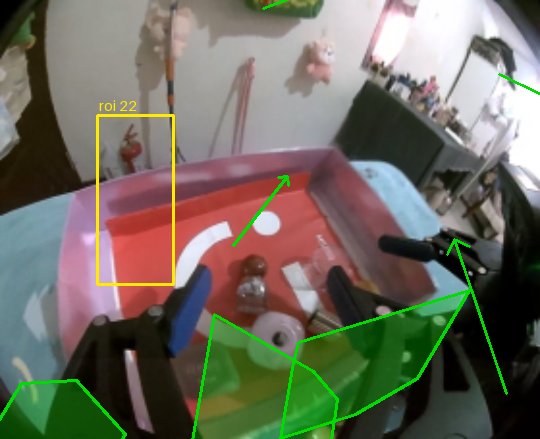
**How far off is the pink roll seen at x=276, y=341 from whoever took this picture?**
about 145 mm

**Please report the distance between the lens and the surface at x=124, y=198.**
about 171 mm

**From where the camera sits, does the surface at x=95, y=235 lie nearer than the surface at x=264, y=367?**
no

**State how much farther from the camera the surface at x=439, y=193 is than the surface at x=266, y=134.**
about 264 mm

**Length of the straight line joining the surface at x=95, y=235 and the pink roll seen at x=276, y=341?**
about 213 mm

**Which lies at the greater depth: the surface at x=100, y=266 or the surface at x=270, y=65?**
the surface at x=270, y=65

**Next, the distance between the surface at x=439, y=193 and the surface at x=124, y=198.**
about 2220 mm

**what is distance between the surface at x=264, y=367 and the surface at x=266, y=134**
about 1258 mm

